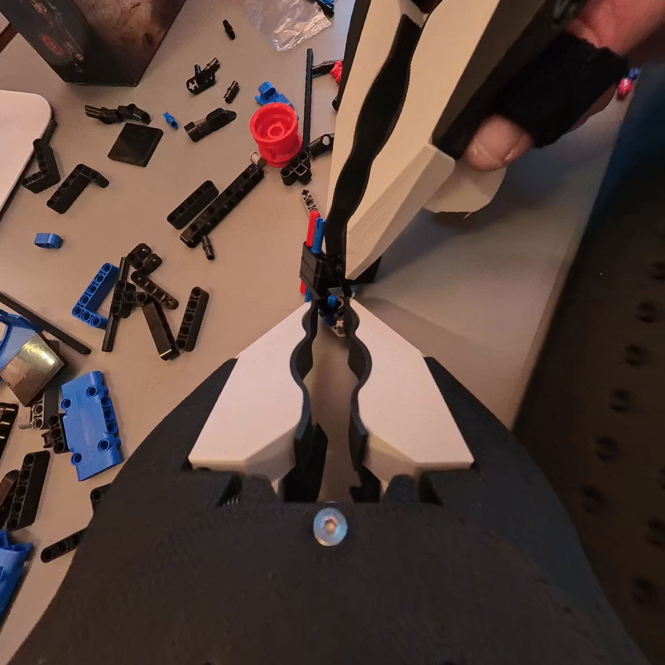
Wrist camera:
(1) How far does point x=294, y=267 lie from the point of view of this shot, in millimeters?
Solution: It's roughly 173 millimeters from the lens.
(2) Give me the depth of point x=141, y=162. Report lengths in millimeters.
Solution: Close to 203 millimeters.
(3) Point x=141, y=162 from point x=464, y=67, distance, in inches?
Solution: I'd say 8.7 inches.
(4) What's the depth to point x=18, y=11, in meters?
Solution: Estimated at 0.189 meters.
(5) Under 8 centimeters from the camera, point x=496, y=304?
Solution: no
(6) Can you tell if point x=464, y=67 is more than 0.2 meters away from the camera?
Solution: no
